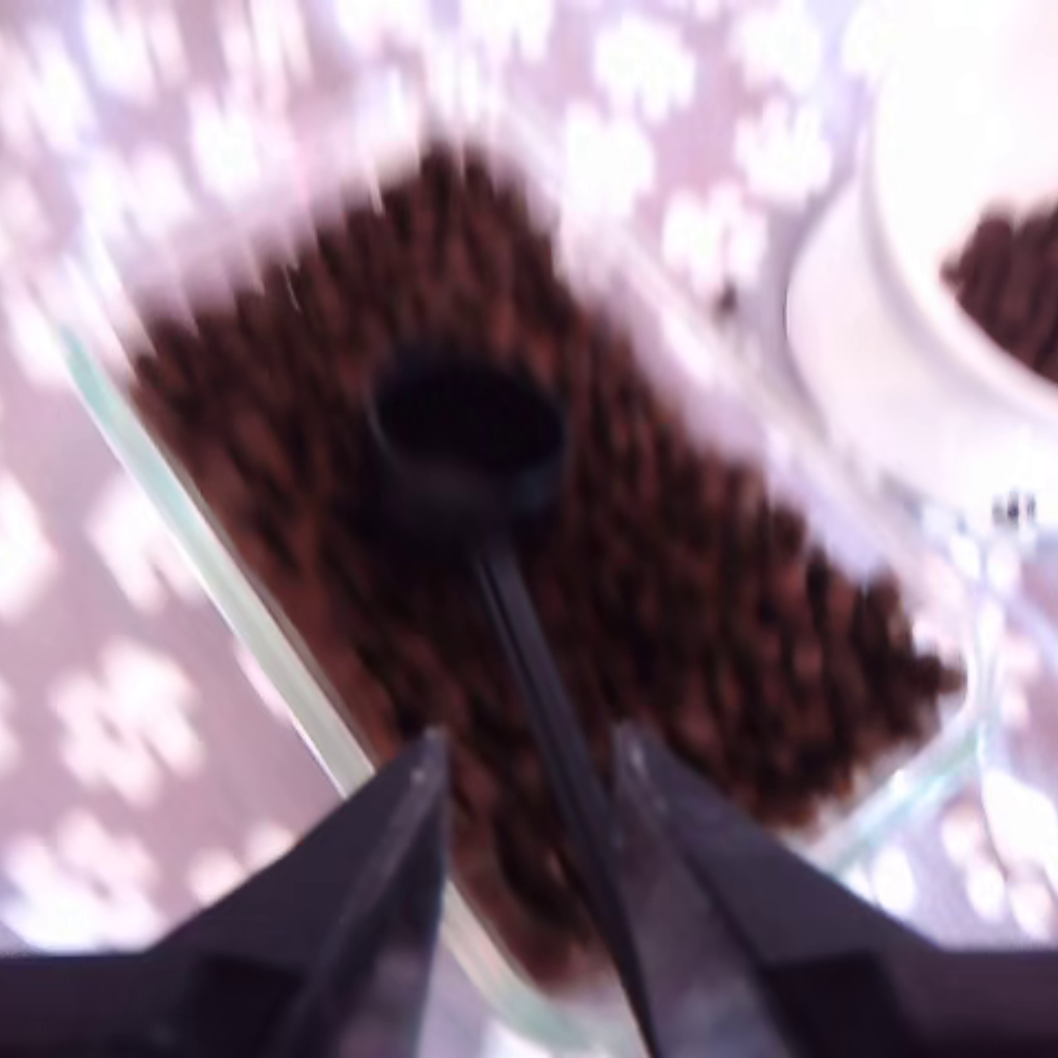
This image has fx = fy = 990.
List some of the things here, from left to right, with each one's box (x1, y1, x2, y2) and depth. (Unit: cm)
clear glass container: [64, 71, 996, 1051], 17.4 cm
brown coffee bean: [908, 655, 952, 701], 19.2 cm

